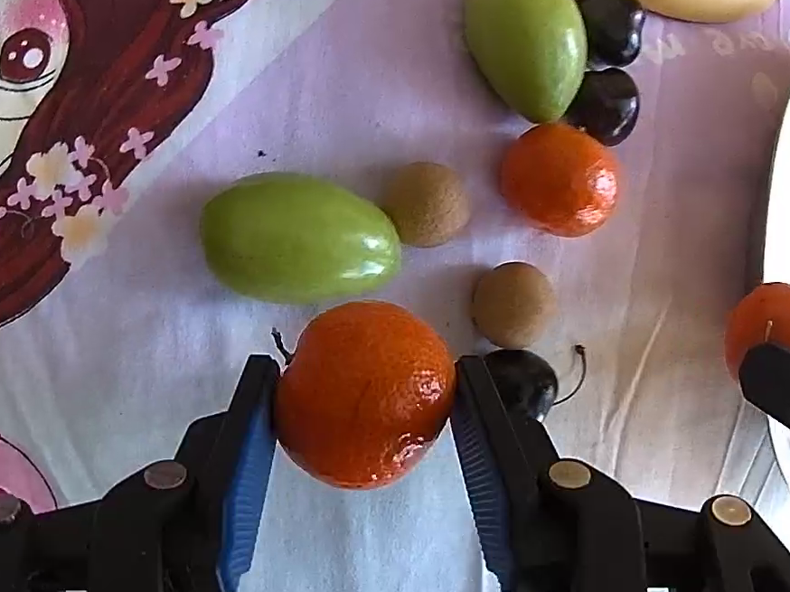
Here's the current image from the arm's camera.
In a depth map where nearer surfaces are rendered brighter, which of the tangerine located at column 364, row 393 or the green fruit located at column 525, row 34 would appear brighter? The tangerine
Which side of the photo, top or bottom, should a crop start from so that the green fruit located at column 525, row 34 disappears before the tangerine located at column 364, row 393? Top
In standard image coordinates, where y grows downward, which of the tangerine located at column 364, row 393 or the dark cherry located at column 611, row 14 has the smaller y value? The dark cherry
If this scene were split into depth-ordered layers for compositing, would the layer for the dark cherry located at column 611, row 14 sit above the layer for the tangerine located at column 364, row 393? No
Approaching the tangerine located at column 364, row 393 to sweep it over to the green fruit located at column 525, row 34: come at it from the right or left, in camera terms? Left
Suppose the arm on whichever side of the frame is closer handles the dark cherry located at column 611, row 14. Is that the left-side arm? No
